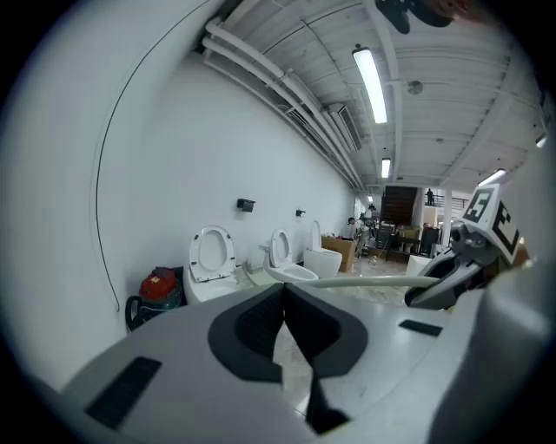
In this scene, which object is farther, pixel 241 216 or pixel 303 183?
pixel 303 183

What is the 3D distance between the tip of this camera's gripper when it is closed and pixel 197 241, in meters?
0.971

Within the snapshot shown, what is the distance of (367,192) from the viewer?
508.7 cm

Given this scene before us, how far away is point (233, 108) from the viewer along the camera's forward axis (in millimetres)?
1187

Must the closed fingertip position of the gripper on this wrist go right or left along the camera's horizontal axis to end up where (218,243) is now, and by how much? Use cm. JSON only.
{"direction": "left", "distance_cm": 51.6}

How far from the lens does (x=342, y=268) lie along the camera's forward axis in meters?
2.491

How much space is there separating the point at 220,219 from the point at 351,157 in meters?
3.526

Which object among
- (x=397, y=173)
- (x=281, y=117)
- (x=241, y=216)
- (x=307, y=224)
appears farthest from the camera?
(x=397, y=173)

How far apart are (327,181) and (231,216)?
2.541 metres

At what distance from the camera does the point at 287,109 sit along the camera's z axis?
5.265ft

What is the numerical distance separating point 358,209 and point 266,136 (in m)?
5.623

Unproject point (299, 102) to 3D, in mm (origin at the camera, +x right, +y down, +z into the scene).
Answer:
(266, -1648, 1455)

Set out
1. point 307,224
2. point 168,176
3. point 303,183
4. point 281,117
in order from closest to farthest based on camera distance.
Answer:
1. point 168,176
2. point 281,117
3. point 303,183
4. point 307,224

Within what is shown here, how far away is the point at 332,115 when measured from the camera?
1678 mm

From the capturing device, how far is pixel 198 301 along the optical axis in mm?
653

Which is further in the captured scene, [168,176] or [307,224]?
[307,224]

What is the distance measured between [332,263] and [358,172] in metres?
3.544

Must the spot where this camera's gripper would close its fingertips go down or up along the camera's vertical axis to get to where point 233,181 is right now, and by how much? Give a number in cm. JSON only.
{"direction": "up", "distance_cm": 47.9}

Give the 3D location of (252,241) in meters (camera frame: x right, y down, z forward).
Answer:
(-0.354, 0.269, 1.633)

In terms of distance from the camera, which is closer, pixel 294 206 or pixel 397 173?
pixel 294 206

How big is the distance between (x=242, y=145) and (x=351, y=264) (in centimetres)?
306.8

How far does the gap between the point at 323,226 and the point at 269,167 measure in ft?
6.782

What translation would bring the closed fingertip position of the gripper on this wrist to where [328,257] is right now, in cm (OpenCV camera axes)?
(80.0, 55.9, 195.4)

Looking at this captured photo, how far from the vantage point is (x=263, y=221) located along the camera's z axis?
1738mm

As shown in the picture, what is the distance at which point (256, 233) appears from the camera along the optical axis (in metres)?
1.671

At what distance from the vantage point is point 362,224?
361.5 cm

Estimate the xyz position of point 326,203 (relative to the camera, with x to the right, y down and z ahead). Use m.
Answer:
(1.134, -0.424, 3.117)
